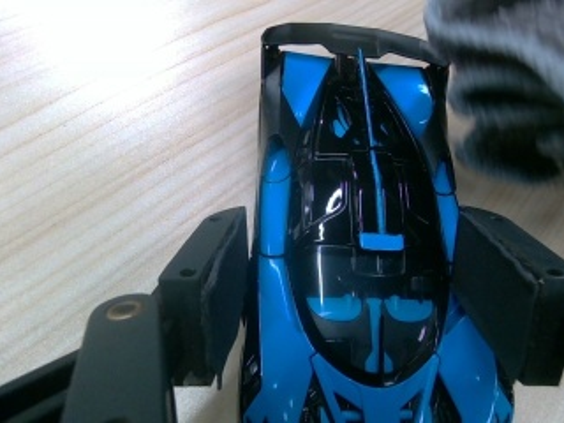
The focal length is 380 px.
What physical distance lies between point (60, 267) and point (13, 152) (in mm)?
50

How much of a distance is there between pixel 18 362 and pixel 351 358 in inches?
3.58

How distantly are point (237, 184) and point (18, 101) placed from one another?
3.59 inches

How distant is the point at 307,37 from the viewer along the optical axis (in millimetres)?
126

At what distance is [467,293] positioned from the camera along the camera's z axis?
0.08 metres

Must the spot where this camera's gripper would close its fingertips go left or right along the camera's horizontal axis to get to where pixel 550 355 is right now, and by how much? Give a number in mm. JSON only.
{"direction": "right", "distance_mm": 26}

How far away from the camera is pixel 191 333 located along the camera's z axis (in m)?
0.07

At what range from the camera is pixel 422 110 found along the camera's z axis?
0.11 meters

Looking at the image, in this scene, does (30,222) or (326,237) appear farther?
(30,222)

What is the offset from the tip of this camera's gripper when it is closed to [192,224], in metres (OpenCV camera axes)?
(-0.049, -0.003, 0.021)

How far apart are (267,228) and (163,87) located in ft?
0.33

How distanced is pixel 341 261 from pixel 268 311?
19 mm

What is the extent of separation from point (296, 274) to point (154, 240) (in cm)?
6.3

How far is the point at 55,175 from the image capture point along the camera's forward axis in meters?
0.14

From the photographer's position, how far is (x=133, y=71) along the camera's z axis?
0.17 metres

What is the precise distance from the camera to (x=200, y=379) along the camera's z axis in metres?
0.07

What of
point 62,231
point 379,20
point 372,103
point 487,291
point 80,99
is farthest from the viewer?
point 379,20

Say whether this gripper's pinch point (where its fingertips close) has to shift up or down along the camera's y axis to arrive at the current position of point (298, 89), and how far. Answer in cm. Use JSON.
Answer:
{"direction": "up", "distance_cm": 4.4}

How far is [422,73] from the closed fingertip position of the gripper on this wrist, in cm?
5.7

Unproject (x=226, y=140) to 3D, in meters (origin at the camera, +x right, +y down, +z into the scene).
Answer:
(-0.021, -0.028, 0.152)

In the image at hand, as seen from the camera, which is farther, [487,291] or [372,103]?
[372,103]

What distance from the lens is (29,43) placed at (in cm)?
17.1

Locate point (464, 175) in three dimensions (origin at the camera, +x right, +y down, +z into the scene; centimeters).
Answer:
(7.5, -1.5, 15.1)

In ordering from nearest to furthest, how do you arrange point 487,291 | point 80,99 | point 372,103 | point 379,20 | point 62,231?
point 487,291 → point 372,103 → point 62,231 → point 80,99 → point 379,20

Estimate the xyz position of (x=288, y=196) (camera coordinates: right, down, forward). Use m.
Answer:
(0.002, -0.004, 0.096)

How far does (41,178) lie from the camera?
13.9 cm

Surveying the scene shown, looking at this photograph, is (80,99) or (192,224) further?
(80,99)
